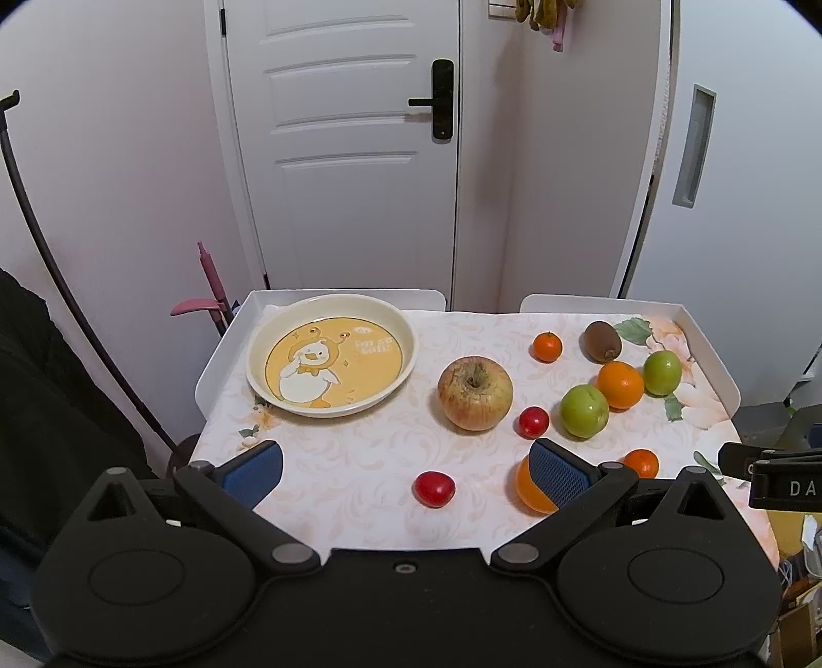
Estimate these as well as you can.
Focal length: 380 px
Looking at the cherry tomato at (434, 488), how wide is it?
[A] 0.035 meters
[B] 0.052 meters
[A]
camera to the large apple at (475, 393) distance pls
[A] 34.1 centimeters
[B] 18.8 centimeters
[A]
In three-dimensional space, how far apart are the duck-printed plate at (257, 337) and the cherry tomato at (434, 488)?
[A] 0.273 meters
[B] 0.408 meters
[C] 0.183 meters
[A]
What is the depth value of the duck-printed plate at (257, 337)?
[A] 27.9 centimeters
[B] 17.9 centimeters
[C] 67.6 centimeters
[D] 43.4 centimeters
[D]
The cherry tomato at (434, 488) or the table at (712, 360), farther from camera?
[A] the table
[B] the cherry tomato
[A]
